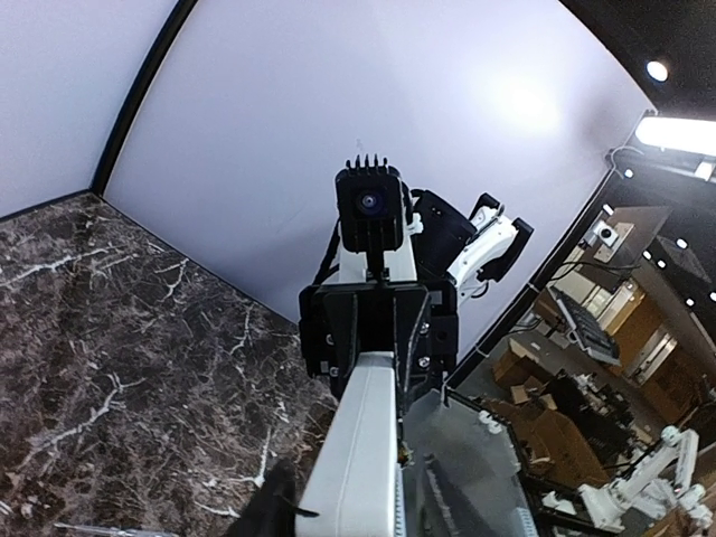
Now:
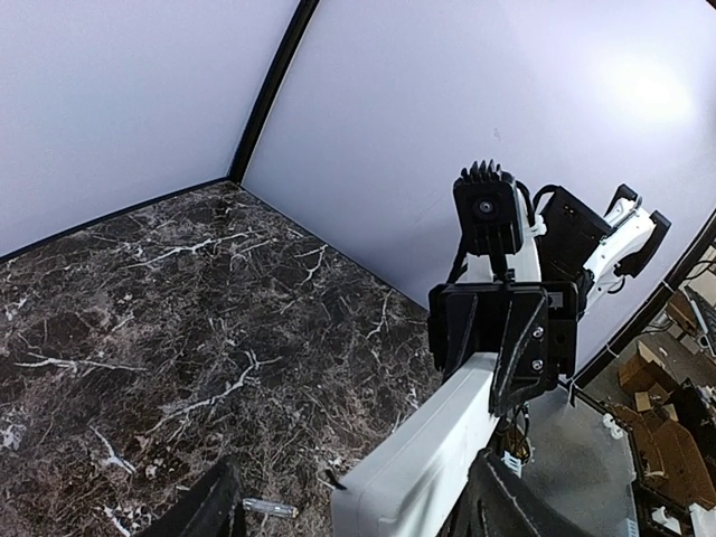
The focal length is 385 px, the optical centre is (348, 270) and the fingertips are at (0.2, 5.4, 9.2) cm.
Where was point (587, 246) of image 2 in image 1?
[455, 247]
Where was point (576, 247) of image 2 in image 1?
[444, 248]
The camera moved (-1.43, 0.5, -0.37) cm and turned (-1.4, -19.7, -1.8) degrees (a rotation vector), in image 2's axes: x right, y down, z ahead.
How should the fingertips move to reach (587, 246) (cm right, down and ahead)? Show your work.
Match in image 1: (455, 247)
Lens distortion: too large to triangulate
Depth by eye ≈ 26.0 cm
Right of the camera ≈ 18.7 cm
Down from the camera ≈ -1.8 cm
From the fingertips = (right, down, depth) − fingertips = (18.7, -1.8, 26.0) − (0.2, 5.4, 9.2) = (18.5, -7.2, 16.8) cm
Would the fingertips close on that exact spot? no
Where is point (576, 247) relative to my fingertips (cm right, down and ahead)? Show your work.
Match in image 1: (444, 248)
Lens distortion: too large to triangulate
Depth by eye ≈ 26.4 cm
Right of the camera ≈ 17.8 cm
Down from the camera ≈ -1.8 cm
From the fingertips = (right, down, depth) − fingertips = (17.8, -1.8, 26.4) − (0.2, 5.4, 9.2) = (17.6, -7.2, 17.2) cm
Would the fingertips close on that exact spot? no
